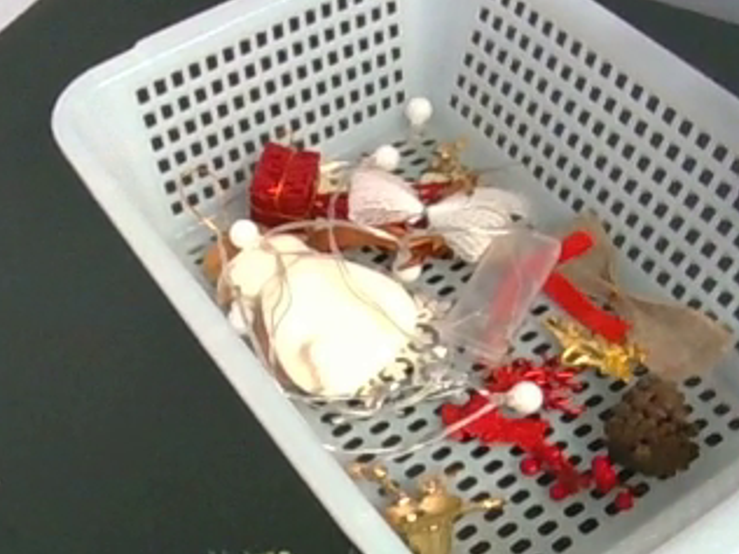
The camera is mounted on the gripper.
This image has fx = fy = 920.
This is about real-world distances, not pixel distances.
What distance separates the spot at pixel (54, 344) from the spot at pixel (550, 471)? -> Around 26.1 cm, point to point.
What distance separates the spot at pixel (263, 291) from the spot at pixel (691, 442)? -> Around 21.5 cm, point to point.
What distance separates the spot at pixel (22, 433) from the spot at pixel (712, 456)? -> Around 33.3 cm, point to point.
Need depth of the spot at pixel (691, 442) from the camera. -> 43.5 cm from the camera.
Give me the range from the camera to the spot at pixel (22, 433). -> Looks like 43.9 cm.
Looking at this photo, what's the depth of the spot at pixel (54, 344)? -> 47.5 cm or so.
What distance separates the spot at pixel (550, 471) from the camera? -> The camera is 43.2 cm from the spot at pixel (550, 471).
